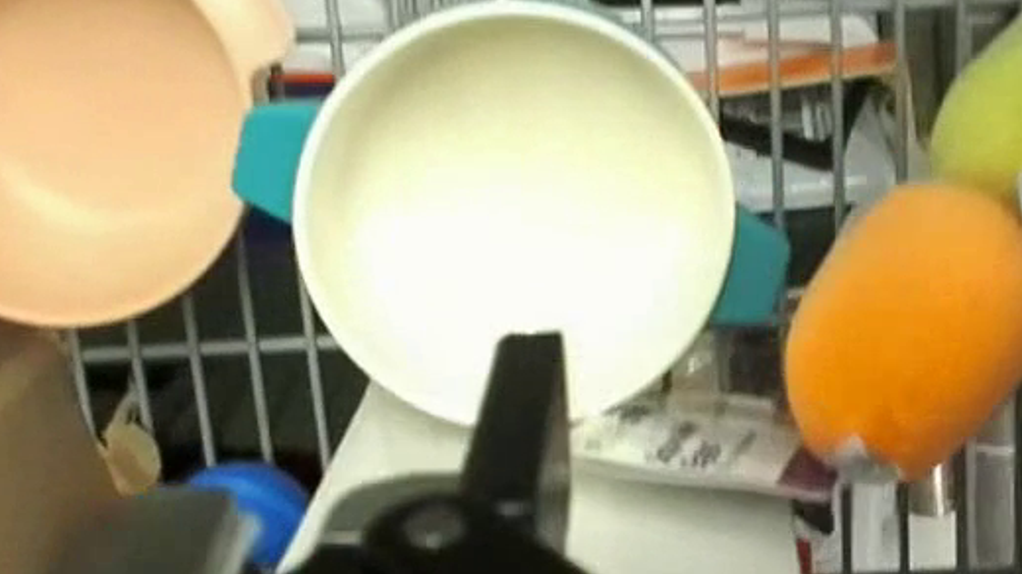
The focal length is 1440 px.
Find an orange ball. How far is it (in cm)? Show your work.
Pixel: (922, 313)
Edge pixels: (811, 450), (1011, 213)
Apparent span = √((1011 − 811)² + (450 − 213)²) = 310 px
Actual span ≈ 8.2 cm
Distance from the camera = focal length × actual span ÷ apparent span = 1440 × 8.2 ÷ 310 = 38.1 cm
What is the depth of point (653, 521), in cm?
40.0
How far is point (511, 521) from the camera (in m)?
0.12
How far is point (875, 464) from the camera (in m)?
0.37
